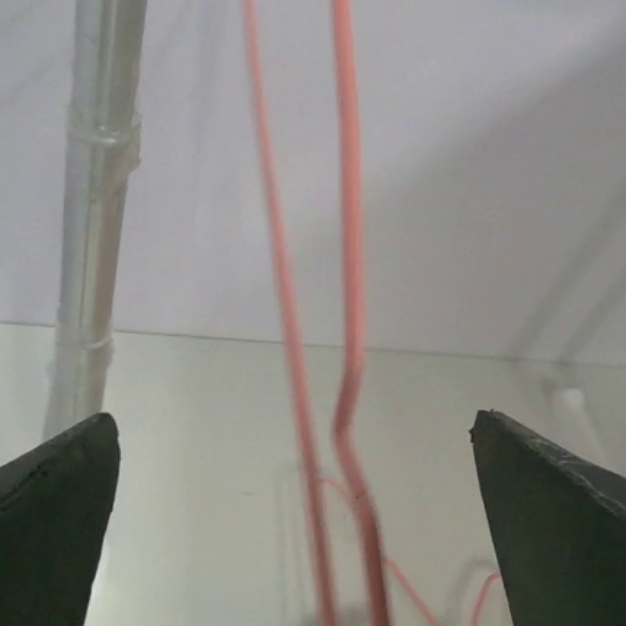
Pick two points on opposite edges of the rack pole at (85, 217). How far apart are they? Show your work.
Actual size ≈ 2.1 cm
Edges: (63, 216), (121, 220)
Apparent size = √((121 − 63)² + (220 − 216)²) = 58 px
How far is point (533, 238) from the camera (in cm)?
60.2
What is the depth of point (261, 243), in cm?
56.3
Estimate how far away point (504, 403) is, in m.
0.68
